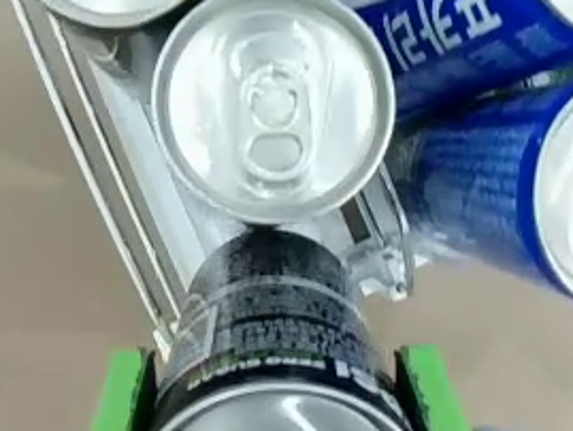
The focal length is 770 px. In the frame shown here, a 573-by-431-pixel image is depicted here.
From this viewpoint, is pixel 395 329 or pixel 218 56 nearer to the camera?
pixel 218 56

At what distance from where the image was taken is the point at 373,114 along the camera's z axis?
15.9 cm

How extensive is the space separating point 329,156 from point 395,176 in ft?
0.392

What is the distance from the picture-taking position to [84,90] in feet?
0.918

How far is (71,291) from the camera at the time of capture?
286 millimetres

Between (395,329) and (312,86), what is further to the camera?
(395,329)

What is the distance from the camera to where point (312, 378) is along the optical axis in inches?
4.58

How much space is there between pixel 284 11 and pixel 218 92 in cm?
2.2

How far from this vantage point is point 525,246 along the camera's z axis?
162 mm

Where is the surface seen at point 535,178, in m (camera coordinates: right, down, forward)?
(0.051, -0.007, 0.152)

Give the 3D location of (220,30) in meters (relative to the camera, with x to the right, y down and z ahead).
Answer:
(-0.014, -0.039, 0.159)

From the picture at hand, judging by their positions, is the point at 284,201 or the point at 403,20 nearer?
the point at 284,201

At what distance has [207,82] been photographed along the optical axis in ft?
0.522

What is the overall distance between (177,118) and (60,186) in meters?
0.139

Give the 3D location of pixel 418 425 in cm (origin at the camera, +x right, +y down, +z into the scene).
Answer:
(2.2, 3.6, 12.7)

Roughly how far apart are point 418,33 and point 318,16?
0.041 meters

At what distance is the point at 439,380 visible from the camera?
13.6cm

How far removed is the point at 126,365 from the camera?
0.139m

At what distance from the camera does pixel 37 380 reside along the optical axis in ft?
0.942

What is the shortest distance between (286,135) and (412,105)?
7.9 cm

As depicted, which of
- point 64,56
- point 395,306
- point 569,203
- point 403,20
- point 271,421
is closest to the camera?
point 271,421

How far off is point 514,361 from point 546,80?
16.1 centimetres

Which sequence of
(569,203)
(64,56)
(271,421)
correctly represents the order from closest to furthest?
1. (271,421)
2. (569,203)
3. (64,56)
